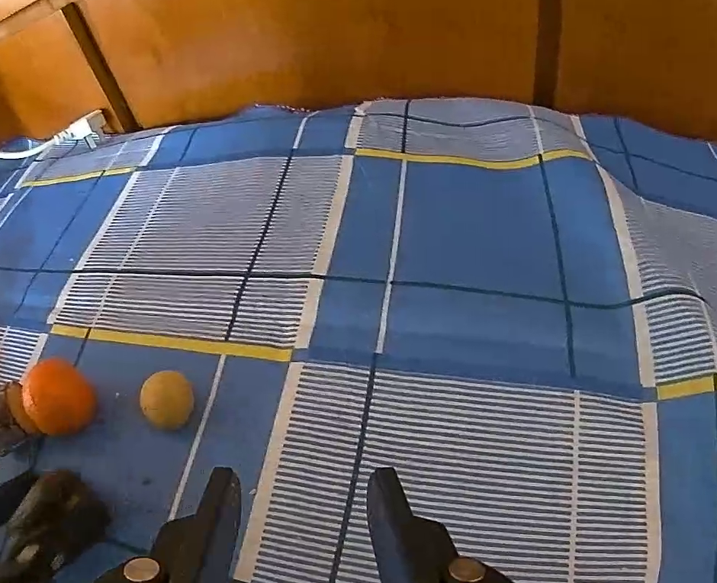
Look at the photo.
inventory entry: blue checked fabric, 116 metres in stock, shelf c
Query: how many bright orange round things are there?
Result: there's one bright orange round thing.
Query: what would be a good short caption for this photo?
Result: gripper over a plaid cloth with round objects
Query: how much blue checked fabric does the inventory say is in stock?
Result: the inventory says there are 116 metres in stock.
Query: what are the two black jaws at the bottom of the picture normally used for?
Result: gripping and picking things up
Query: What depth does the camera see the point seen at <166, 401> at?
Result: The camera is 199 mm from the point seen at <166, 401>.
